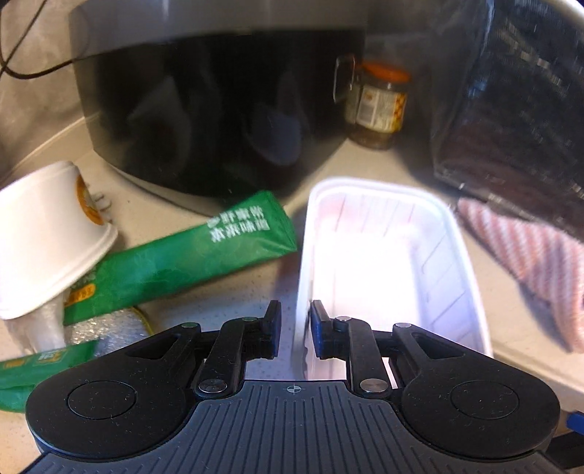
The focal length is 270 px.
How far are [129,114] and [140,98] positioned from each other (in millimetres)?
28

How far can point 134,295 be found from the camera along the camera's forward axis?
17.0cm

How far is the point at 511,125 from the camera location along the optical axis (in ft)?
0.604

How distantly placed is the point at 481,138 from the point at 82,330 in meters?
0.393

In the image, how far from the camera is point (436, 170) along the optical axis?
0.277m

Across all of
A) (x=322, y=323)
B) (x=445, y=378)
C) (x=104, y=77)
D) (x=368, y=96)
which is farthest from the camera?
(x=368, y=96)

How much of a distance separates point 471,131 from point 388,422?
28.2 cm

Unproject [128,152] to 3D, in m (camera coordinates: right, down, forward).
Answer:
(-0.172, -0.094, 0.239)

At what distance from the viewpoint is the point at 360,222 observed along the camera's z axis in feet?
0.700

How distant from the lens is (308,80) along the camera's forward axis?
0.205 metres

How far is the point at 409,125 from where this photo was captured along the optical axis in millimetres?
358

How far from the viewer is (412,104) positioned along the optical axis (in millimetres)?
323

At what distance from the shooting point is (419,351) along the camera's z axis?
0.073m

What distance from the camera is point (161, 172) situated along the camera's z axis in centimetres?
23.4

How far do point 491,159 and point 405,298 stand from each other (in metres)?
0.178

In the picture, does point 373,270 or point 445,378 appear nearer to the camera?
point 445,378

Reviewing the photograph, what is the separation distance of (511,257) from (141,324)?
33.4cm

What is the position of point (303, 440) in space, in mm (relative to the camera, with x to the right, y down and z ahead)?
(2, 39, 43)

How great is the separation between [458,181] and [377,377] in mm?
278

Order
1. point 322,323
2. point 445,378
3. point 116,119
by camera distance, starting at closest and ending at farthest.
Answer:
point 445,378, point 322,323, point 116,119

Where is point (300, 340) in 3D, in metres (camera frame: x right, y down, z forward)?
(0.004, 0.047, 0.125)

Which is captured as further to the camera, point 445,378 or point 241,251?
point 241,251

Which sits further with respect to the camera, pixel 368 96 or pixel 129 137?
pixel 368 96
